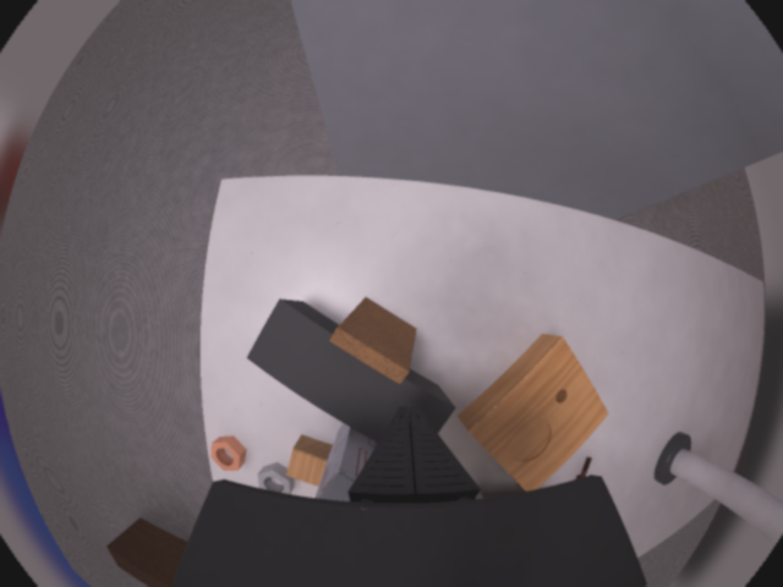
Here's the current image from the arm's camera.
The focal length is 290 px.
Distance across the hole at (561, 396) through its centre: 0.013 metres
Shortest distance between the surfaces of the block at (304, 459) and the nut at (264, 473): 0.015 metres
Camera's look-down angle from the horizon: 86 deg
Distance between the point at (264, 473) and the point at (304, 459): 0.057 metres
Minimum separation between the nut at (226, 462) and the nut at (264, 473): 0.020 metres
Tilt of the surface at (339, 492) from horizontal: 0 deg
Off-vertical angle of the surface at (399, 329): 20 deg
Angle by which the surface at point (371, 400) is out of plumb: 90 deg
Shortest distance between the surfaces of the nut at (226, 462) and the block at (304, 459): 0.052 metres
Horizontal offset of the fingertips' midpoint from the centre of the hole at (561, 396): 0.144 metres
